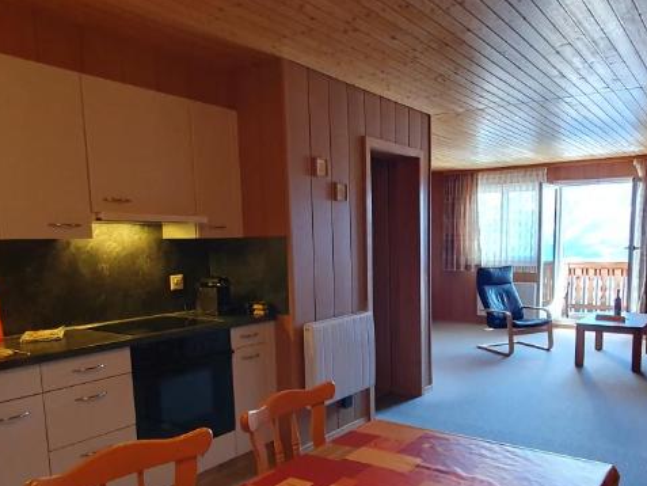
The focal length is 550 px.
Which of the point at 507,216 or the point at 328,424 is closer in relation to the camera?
the point at 328,424

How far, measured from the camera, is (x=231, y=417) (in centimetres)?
310

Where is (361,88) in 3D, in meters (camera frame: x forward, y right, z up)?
(3.92, 0.31, 1.01)

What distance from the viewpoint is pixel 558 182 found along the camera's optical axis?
24.1 feet

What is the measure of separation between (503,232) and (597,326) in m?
3.00

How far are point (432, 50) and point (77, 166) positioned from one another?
1.88 metres

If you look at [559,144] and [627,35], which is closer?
[627,35]

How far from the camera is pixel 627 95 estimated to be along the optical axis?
12.7 ft

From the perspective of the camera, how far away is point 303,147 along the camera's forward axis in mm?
3472

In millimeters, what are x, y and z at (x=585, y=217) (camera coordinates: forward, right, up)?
(7316, 3727, 319)

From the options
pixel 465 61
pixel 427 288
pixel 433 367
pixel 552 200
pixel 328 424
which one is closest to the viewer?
pixel 465 61

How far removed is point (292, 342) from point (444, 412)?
4.97 feet

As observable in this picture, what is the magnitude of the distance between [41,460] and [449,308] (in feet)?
22.2

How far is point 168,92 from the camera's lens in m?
3.42

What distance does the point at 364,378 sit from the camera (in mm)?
3855

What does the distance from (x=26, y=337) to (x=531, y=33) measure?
2.87 m

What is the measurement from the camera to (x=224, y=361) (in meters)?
3.10

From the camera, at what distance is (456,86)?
3.77 m

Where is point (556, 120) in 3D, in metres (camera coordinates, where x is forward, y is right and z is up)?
(4.71, 2.08, 1.04)

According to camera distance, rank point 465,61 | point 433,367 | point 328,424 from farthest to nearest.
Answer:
point 433,367, point 328,424, point 465,61

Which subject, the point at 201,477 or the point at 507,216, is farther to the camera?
the point at 507,216

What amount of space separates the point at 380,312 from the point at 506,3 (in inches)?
113

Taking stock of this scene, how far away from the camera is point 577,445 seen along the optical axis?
10.7 ft
